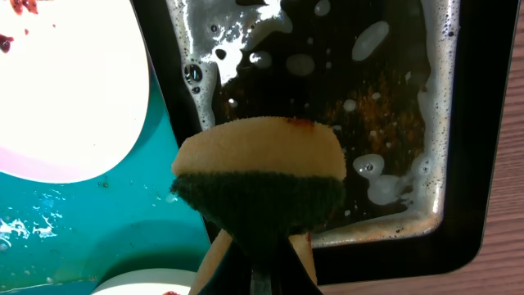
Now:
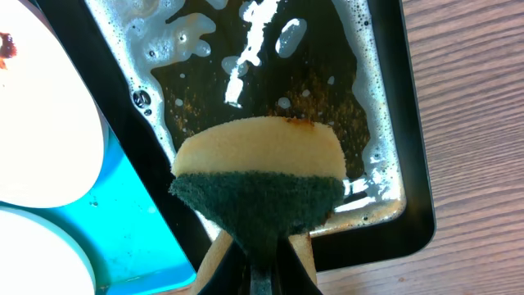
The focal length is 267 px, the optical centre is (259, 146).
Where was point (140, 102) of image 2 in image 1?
[189, 78]
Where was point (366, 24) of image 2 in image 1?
[450, 35]
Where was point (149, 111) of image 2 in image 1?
[197, 89]
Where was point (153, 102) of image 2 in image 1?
[204, 80]
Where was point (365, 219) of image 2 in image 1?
[397, 231]
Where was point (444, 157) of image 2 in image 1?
hidden
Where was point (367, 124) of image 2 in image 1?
[423, 137]
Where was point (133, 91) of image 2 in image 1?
[184, 63]
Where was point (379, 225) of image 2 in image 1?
[411, 239]
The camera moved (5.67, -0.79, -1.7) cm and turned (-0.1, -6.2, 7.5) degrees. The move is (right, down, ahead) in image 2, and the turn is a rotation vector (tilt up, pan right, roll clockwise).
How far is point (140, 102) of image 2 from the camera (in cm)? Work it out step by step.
Same point in image 1: (189, 78)
Lens distortion: small
Without the rotation = (189, 78) rotated by (0.1, 6.2, -7.5) degrees = (211, 87)
Disparity in x = 211 − 140 = 71 px
Pixels from centre = 211 − 259 = -48 px
Depth = (focal length × move right − pixels from centre × move ahead) ÷ disparity = (267 × 5.67 − (-48) × (-1.7)) ÷ 71 = (1513.89 − 81.6) ÷ 71 = 1432.29 ÷ 71 = 20.2 cm
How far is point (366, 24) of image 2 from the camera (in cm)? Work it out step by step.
Same point in image 1: (450, 35)
Lens distortion: small
Without the rotation = (450, 35) rotated by (0.1, 6.2, -7.5) degrees = (479, -3)
Disparity in x = 479 − 366 = 113 px
Pixels from centre = 479 − 259 = 220 px
Depth = (focal length × move right − pixels from centre × move ahead) ÷ disparity = (267 × 5.67 − 220 × (-1.7)) ÷ 113 = (1513.89 − (-374)) ÷ 113 = 1887.89 ÷ 113 = 16.7 cm
